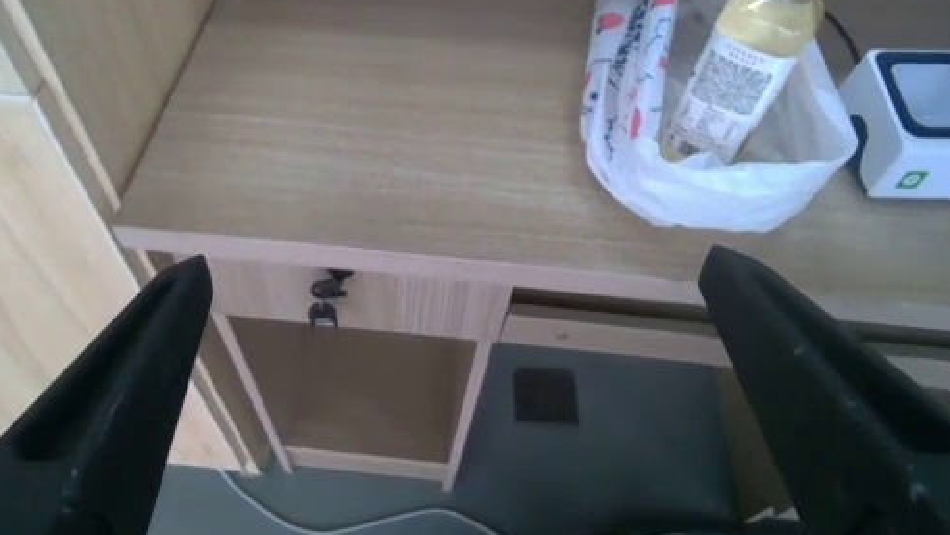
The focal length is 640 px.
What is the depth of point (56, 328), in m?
0.676
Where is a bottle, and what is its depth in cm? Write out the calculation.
Position in the image: (772, 12)
Edges: (712, 32), (789, 71)
Size in pixels = √((789 - 712)² + (71 - 32)²) = 86 px
Physical size ≈ 5.8 cm
Depth = focal length · physical size / size in pixels = 640 · 5.8 / 86 = 43.2 cm
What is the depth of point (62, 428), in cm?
8.8
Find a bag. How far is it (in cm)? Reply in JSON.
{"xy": [656, 12], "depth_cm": 50.5}
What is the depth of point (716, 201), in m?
0.433
